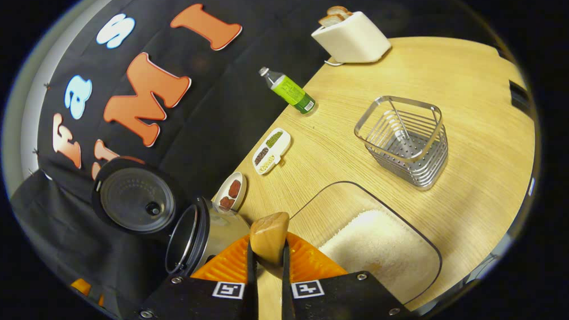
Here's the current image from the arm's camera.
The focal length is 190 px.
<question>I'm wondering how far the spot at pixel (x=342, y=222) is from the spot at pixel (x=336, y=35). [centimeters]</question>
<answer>50.6</answer>
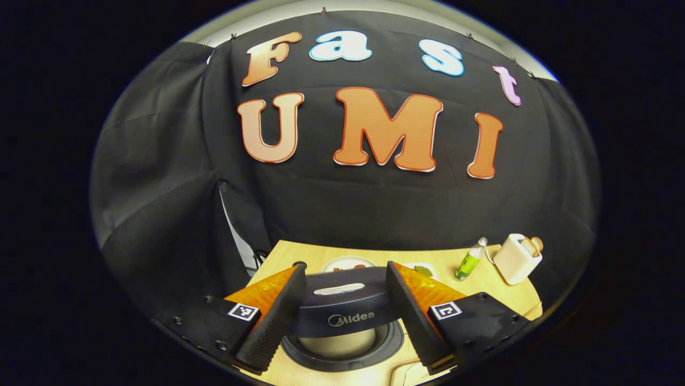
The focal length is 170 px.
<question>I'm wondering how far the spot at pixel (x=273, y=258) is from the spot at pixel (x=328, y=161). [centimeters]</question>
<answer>48.6</answer>
